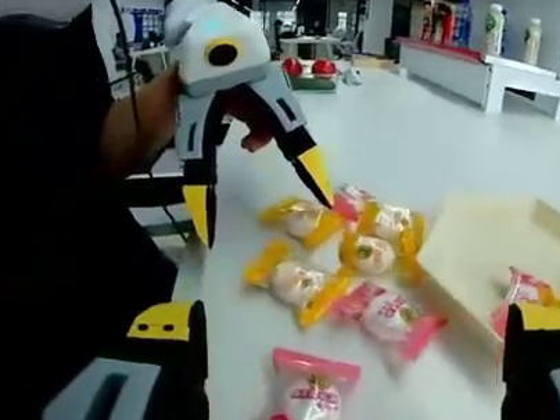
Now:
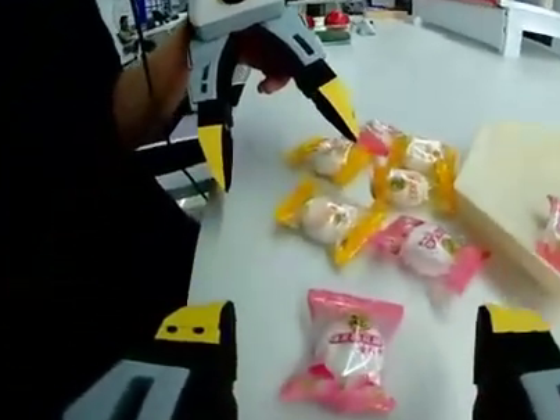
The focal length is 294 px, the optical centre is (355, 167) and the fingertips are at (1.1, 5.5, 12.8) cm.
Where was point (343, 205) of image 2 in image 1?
[310, 271]
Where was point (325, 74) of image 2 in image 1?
[305, 142]
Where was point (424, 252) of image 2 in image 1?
[383, 321]
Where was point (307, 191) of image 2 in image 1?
[278, 254]
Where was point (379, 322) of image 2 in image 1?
[337, 381]
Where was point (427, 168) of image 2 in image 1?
[394, 237]
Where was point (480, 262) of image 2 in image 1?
[436, 330]
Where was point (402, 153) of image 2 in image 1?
[372, 220]
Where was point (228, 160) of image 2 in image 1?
[211, 219]
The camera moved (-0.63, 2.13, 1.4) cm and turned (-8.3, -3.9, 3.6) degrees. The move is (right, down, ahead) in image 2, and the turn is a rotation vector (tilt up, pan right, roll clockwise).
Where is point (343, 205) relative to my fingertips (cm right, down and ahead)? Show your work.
Match in image 1: (310, 271)
Lens distortion: too large to triangulate
Estimated depth: about 19.6 cm
Right of the camera = (x - centre x) * depth / focal length = (343 - 355) * 19.6 / 294 = -0.8 cm
Down from the camera = (y - centre y) * depth / focal length = (205 - 167) * 19.6 / 294 = 2.5 cm
From the fingertips = (right, down, depth) - fingertips = (-0.8, 2.5, 19.6) - (1.1, 5.5, 12.8) = (-1.9, -3.0, 6.8) cm
Is that point where the fingertips would close? no
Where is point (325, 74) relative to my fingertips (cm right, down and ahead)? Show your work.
Match in image 1: (305, 142)
Lens distortion: too large to triangulate
Estimated depth: about 21.8 cm
Right of the camera: about -2.3 cm
Down from the camera: about -7.2 cm
From the fingertips = (right, down, depth) - fingertips = (-2.3, -7.2, 21.8) - (1.1, 5.5, 12.8) = (-3.4, -12.7, 9.0) cm
Is that point where the fingertips would close? no
